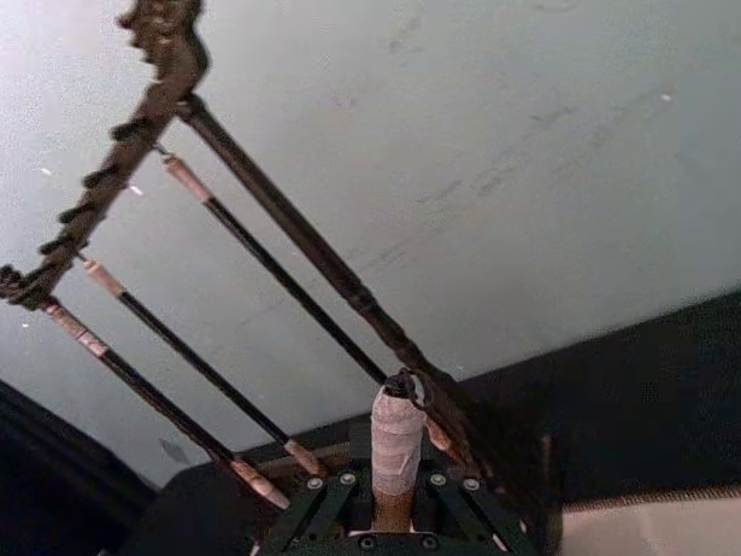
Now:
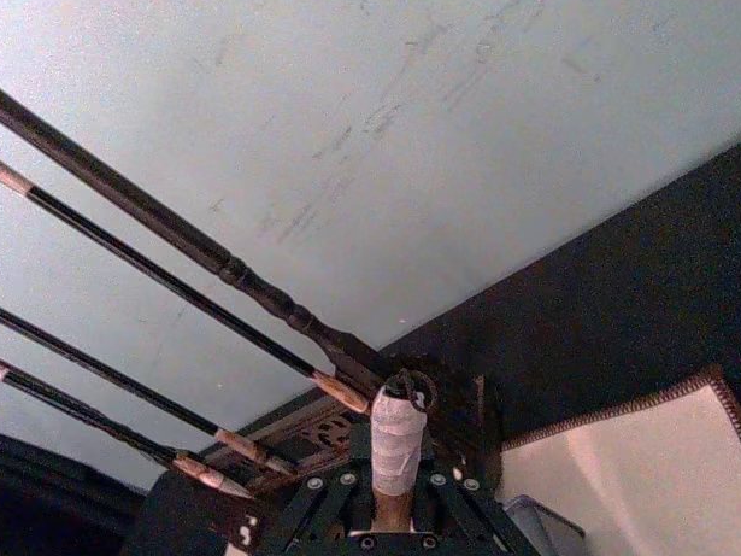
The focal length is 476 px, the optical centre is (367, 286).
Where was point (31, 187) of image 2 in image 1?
[210, 197]
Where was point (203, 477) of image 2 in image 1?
[254, 483]
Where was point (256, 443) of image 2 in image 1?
[319, 460]
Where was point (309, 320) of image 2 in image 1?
[416, 355]
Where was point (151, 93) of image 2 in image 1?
[282, 120]
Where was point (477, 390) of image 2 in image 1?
[544, 448]
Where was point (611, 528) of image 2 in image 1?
out of view
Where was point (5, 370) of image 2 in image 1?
[104, 347]
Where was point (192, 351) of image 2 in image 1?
[246, 359]
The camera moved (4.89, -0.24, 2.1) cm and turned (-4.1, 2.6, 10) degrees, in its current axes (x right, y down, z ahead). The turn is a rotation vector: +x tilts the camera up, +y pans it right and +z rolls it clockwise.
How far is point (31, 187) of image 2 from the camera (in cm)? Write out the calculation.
Match in image 1: (210, 197)
Lens distortion: small
Without the rotation = (210, 197) rotated by (4.1, -2.6, -10) degrees = (167, 191)
Parallax in x = 167 - 31 = 136 px
Pixels from centre = 167 - 367 = -200 px
Depth = (focal length * move right - pixels from centre * move ahead) / parallax = (476 * 4.89 - (-200) * 2.1) / 136 = (2327.64 - (-420)) / 136 = 2747.64 / 136 = 20.2 cm
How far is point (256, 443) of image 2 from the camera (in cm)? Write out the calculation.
Match in image 1: (319, 460)
Lens distortion: small
Without the rotation = (319, 460) rotated by (4.1, -2.6, -10) degrees = (326, 430)
Parallax in x = 326 - 256 = 70 px
Pixels from centre = 326 - 367 = -41 px
Depth = (focal length * move right - pixels from centre * move ahead) / parallax = (476 * 4.89 - (-41) * 2.1) / 70 = (2327.64 - (-86.1)) / 70 = 2413.74 / 70 = 34.5 cm
